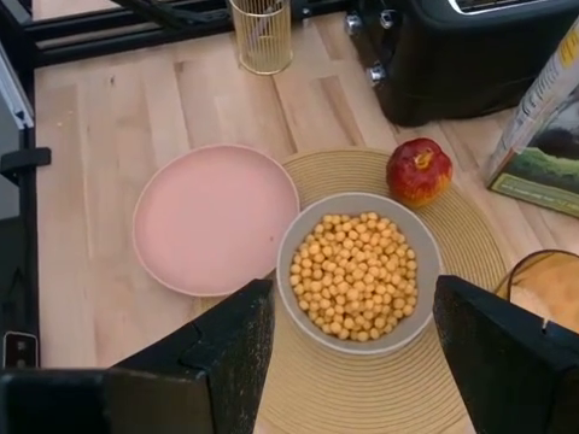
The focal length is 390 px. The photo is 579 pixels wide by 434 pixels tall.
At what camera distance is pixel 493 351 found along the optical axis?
74 mm

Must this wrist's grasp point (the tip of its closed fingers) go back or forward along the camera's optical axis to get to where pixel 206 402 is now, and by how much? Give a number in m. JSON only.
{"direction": "back", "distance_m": 0.048}

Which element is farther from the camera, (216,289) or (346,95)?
(346,95)

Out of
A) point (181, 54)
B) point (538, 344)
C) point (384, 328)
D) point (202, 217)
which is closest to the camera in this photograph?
point (538, 344)

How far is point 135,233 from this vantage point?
0.47 meters

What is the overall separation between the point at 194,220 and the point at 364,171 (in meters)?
0.23

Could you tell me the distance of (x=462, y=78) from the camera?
0.47m

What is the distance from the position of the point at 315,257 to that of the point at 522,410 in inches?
14.13

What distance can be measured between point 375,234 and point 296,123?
0.22 meters

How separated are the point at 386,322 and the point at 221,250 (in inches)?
8.22

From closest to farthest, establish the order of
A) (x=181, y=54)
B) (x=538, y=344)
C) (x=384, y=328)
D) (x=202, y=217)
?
1. (x=538, y=344)
2. (x=384, y=328)
3. (x=202, y=217)
4. (x=181, y=54)

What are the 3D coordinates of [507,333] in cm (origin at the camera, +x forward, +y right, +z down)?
(6.9, 4.1, 2.2)

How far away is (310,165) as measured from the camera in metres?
0.52

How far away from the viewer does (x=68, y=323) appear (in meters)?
0.45

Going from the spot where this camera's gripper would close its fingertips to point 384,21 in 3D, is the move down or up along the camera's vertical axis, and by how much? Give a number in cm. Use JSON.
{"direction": "up", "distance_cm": 25.5}

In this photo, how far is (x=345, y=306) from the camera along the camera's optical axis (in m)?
0.40

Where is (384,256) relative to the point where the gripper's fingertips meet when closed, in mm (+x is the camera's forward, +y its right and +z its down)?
(311, 84, 23)

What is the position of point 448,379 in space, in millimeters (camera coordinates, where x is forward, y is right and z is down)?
(403, 171, 175)

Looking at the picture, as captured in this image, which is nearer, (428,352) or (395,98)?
(428,352)

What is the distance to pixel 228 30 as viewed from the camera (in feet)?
2.08

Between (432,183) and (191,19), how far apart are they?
44.8cm

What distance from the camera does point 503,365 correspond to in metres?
0.07

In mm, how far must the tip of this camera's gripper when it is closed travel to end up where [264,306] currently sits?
32

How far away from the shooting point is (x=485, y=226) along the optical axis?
0.48m

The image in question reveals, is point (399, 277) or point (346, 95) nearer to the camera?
point (399, 277)

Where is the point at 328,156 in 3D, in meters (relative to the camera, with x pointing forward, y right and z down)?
(0.527, 0.054, -0.082)

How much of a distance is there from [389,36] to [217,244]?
0.33 metres
